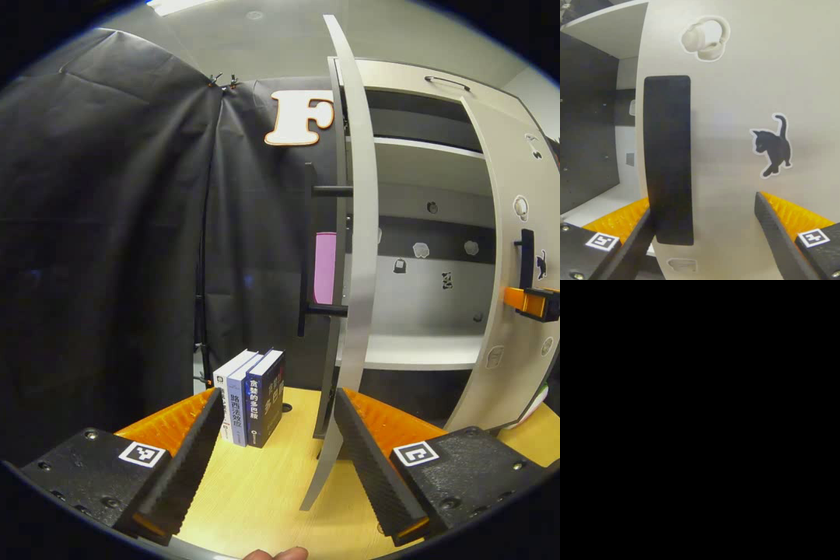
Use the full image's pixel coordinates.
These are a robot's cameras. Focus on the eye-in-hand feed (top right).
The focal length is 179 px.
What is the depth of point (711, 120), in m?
0.145
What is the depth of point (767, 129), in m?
0.143
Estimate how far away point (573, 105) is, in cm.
31.5
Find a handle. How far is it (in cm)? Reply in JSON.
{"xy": [667, 156], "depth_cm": 11.7}
